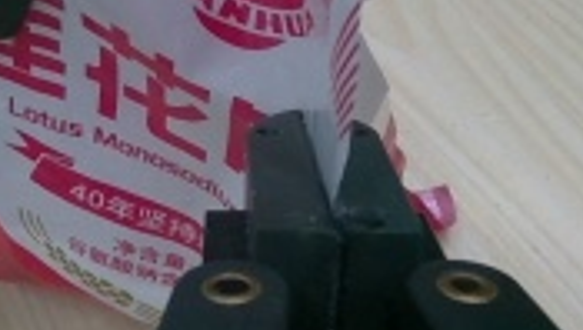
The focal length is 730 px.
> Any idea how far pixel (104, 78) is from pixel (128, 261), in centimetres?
roughly 5 cm
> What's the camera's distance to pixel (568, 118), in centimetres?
roughly 26 cm
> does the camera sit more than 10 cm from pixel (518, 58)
yes
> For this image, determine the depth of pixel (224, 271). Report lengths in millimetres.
roughly 75 mm
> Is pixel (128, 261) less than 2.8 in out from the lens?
no
